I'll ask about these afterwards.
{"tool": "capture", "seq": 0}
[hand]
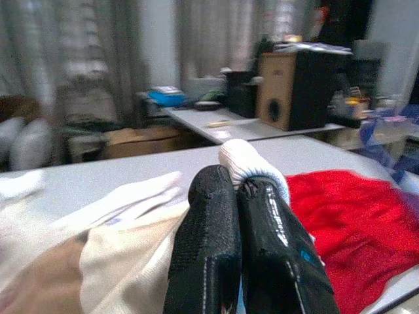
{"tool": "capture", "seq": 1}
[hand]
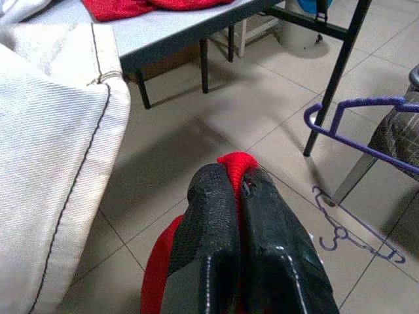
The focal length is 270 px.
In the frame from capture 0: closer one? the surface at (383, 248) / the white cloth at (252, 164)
Between the surface at (383, 248) and the white cloth at (252, 164), the one closer to the camera is the white cloth at (252, 164).
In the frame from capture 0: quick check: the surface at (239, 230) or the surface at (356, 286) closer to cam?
Of the surface at (239, 230) and the surface at (356, 286), the one in front from the camera's view is the surface at (239, 230).
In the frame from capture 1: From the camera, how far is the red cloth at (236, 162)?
Relative to the camera, the red cloth at (236, 162) sits at a depth of 9 cm.
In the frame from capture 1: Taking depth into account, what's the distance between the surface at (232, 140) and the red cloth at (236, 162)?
The red cloth at (236, 162) lies at a distance from the surface at (232, 140) of about 94 cm.
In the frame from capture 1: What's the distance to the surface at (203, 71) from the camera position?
The picture puts the surface at (203, 71) at a depth of 115 cm.
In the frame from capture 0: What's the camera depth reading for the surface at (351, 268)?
The surface at (351, 268) sits 39 cm from the camera.
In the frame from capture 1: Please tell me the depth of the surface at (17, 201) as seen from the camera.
The surface at (17, 201) appears at a camera distance of 9 cm.
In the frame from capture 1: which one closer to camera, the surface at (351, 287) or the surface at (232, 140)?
Of the surface at (351, 287) and the surface at (232, 140), the lower depth value goes to the surface at (351, 287).
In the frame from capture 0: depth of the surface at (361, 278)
The camera's distance to the surface at (361, 278) comes out to 38 cm.
